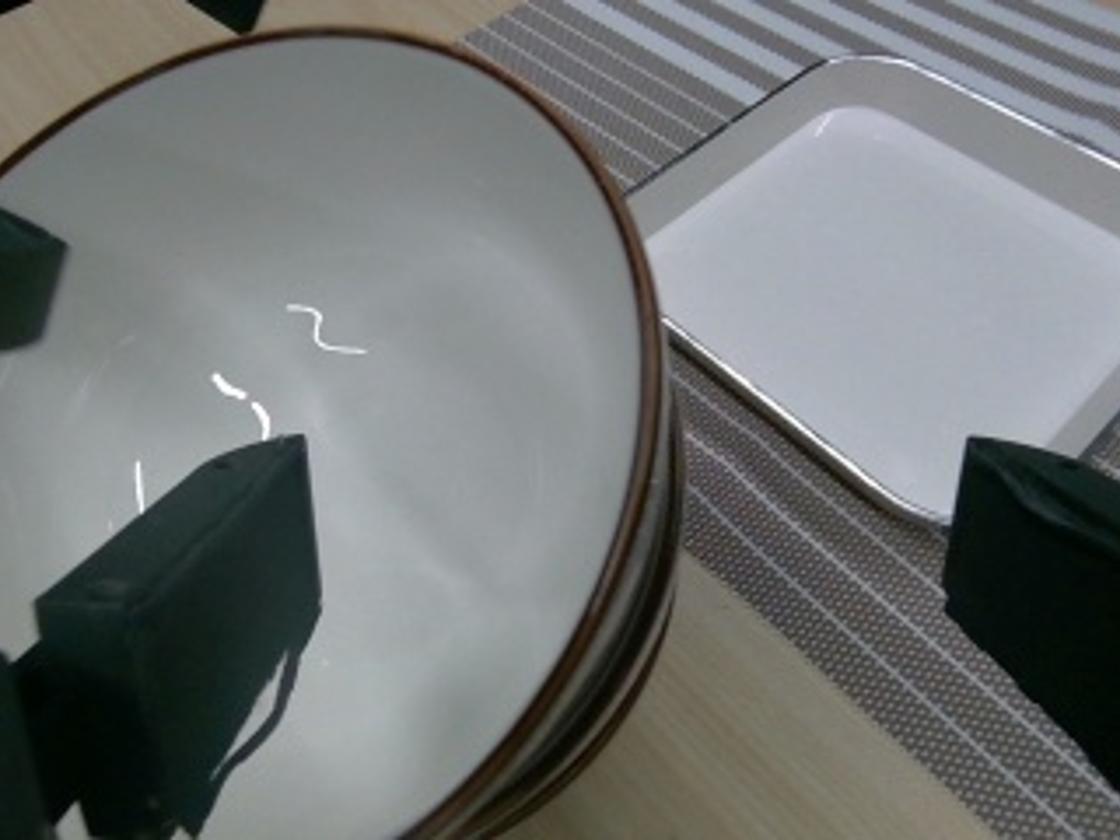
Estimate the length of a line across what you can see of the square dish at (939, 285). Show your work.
True size ~ 15.3 cm
Edges: (742, 116), (1115, 417)
Size in pixels = sqrt((1115 - 742)**2 + (417 - 116)**2) = 479 px
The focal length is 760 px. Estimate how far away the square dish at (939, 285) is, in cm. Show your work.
Distance = focal length * true size / size in pixels = 760 * 15.3 / 479 = 24.3 cm
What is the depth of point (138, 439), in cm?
15.0
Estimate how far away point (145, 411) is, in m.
0.150
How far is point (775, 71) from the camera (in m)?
0.309
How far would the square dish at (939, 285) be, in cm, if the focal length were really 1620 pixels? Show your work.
Distance = focal length * true size / size in pixels = 1620 * 15.3 / 479 = 51.7 cm
